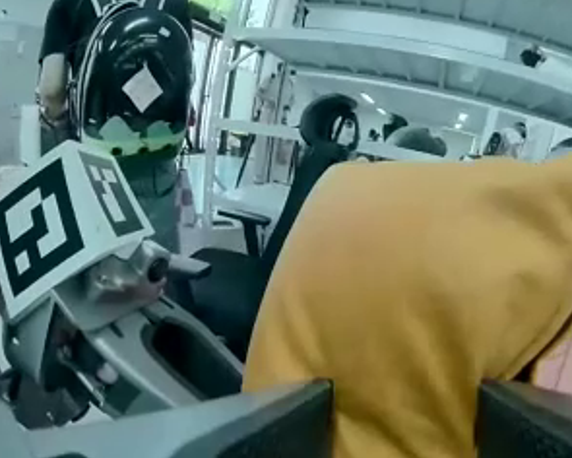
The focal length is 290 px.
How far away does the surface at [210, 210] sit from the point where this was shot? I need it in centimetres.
Maybe 155 cm.
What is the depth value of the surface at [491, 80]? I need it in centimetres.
99 cm.
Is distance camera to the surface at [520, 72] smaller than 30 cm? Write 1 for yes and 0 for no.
0
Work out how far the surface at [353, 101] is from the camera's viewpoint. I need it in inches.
Approximately 33 in.
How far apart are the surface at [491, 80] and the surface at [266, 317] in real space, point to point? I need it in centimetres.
Straight line: 141 cm.
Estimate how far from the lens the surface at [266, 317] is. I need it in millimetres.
Somewhere near 118 mm.
